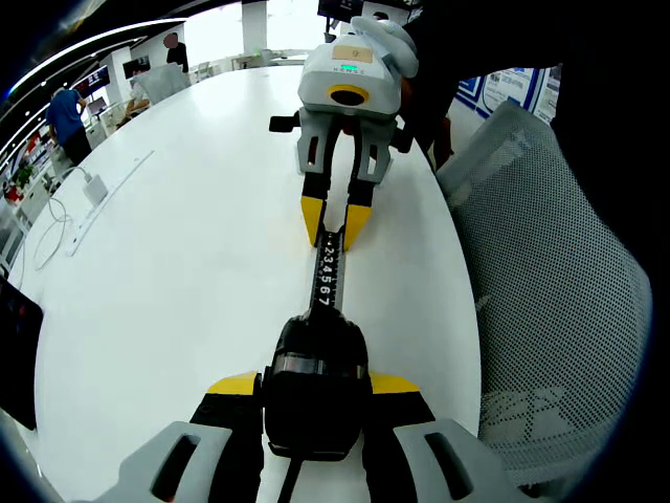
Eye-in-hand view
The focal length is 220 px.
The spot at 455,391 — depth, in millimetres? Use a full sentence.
The estimated depth of the spot at 455,391 from the camera is 149 millimeters.
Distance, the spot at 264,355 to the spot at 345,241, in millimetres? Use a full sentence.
The direct distance between the spot at 264,355 and the spot at 345,241 works out to 125 millimeters.
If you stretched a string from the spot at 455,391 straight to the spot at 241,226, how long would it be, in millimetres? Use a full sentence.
The actual distance between the spot at 455,391 and the spot at 241,226 is close to 273 millimeters.
